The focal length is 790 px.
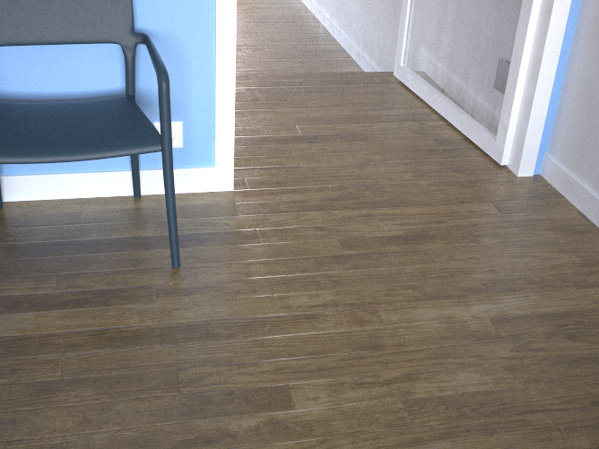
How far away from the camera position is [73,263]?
1.97 meters

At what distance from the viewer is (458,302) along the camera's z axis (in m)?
1.92

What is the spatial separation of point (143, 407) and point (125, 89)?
0.90 meters

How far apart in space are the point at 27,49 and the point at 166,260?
661 millimetres

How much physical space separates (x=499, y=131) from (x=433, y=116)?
0.43 m

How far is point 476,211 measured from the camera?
234 centimetres

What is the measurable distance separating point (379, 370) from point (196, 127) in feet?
3.10

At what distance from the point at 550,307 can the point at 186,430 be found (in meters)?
0.94

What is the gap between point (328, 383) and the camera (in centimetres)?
163

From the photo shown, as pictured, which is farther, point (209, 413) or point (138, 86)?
point (138, 86)

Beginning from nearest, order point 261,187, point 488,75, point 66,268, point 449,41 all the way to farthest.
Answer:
point 66,268
point 261,187
point 488,75
point 449,41

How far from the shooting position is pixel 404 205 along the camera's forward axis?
7.70 ft

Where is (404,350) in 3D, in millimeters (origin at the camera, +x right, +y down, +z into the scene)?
(230, 276, 1737)

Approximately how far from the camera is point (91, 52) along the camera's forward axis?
2091mm

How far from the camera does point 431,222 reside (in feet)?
7.42

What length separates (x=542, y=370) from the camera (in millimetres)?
1706

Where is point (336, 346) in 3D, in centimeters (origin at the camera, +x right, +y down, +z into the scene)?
(8, 27, 174)

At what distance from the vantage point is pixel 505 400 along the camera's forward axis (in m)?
1.61

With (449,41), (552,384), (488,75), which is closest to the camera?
(552,384)

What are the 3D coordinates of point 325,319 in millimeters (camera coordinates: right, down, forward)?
(58, 218, 1822)

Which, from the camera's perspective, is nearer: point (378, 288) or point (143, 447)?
point (143, 447)

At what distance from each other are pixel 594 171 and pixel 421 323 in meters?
0.84

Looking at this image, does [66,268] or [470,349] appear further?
[66,268]
